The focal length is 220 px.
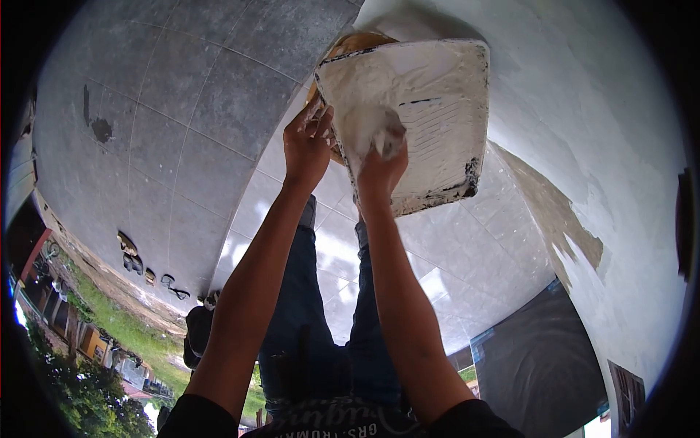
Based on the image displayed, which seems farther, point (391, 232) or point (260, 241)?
point (391, 232)

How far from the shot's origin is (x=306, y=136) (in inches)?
10.79

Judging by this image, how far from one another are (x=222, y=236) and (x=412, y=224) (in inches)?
41.99

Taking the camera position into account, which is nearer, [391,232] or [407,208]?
[391,232]

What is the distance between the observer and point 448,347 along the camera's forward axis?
2.349 m

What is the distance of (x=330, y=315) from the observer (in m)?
1.649

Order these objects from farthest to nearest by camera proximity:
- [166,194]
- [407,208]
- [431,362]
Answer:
[166,194] > [407,208] > [431,362]

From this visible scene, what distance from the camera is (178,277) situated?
1.383 m

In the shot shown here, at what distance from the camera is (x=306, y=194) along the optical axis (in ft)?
0.972

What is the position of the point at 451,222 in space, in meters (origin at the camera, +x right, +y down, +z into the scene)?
(0.555, -0.009, 1.129)

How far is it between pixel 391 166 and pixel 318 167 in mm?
102

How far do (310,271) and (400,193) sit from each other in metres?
0.291

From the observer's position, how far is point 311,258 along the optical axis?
1.908ft

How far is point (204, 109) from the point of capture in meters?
0.720

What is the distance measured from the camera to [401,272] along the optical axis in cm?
31.7

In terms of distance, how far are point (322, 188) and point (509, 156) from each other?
2.600ft

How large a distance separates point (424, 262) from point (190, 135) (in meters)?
1.463

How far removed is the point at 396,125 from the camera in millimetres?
318

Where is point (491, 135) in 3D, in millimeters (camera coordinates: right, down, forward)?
(549, -342, 690)

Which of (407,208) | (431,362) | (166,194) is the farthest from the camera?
(166,194)

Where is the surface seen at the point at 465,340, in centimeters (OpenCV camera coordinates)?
(156.3, 156.9, 242.8)

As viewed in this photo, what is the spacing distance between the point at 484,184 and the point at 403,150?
0.903 metres
